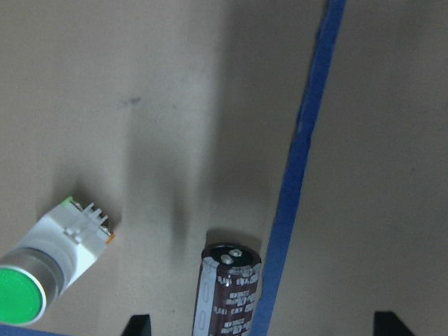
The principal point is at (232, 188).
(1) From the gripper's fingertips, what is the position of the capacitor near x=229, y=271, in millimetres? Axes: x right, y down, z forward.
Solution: (-13, -19, 10)
